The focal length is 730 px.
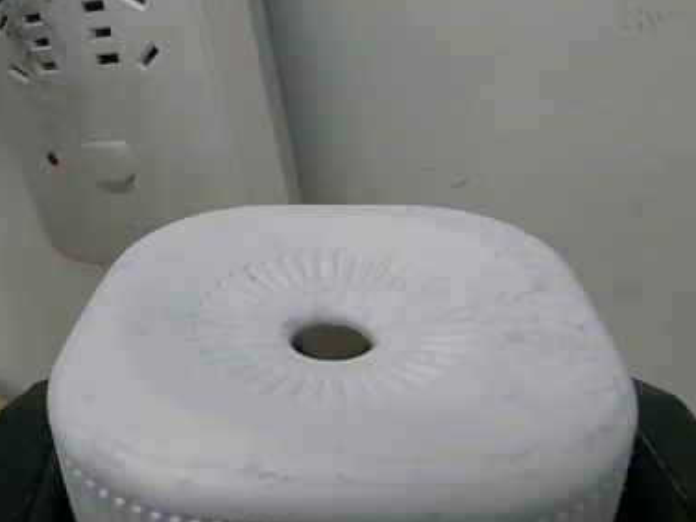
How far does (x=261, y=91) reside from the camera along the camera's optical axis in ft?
0.58

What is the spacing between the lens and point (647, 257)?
6.59 inches

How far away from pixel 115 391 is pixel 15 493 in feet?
0.05

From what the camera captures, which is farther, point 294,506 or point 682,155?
point 682,155

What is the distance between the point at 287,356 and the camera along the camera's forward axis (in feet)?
0.23

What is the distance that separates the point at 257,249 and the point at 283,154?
0.10 metres

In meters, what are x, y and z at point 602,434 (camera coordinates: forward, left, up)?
(0.063, -0.021, -0.015)

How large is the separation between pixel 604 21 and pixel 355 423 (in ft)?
0.38

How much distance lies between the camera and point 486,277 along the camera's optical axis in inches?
3.29

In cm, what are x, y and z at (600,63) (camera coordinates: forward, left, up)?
(15.2, -5.0, 3.9)

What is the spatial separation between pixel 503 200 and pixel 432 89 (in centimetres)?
3.1

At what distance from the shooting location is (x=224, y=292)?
8.2 cm

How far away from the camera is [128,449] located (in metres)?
0.06

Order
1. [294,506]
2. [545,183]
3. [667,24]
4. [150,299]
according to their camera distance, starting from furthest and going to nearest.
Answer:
[545,183] > [667,24] > [150,299] > [294,506]

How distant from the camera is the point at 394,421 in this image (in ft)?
0.20

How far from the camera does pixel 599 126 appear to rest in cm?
15.9

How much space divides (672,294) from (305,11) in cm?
10.8

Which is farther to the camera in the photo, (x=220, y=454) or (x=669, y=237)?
(x=669, y=237)

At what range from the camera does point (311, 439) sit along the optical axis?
6.0 centimetres

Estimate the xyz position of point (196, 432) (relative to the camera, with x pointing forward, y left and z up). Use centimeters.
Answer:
(5.9, 1.3, -1.5)

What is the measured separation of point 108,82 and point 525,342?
0.14 meters

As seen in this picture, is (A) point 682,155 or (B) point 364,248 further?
(A) point 682,155

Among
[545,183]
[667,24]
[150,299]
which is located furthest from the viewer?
[545,183]
